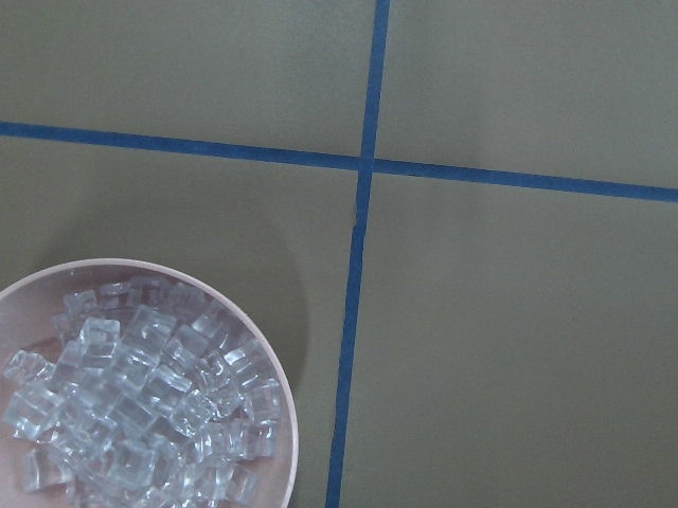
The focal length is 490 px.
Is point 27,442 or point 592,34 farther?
point 592,34

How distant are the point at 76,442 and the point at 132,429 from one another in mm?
36

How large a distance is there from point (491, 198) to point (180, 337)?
0.238 meters

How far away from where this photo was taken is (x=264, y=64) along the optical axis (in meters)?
0.356

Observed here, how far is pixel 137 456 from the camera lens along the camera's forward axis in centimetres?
30.8

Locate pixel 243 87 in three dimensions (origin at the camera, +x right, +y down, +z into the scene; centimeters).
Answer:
(-7.1, -12.0, 35.6)

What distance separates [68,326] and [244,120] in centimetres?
18.3

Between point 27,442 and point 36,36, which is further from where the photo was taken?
point 36,36

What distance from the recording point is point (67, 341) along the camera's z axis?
1.024 feet

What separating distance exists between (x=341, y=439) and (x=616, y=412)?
0.209 m

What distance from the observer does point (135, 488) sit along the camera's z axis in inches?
12.13

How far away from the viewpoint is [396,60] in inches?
14.13

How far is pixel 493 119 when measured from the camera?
362 mm

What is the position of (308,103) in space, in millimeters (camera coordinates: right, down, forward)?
(-23, -109, 358)

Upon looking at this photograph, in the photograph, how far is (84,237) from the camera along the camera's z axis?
0.356 metres

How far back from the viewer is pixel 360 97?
359mm

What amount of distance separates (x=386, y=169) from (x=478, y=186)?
0.229ft

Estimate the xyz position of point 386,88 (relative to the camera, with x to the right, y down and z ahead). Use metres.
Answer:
(0.034, -0.121, 0.359)

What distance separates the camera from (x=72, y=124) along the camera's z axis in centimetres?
35.4

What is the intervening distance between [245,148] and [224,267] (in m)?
0.088
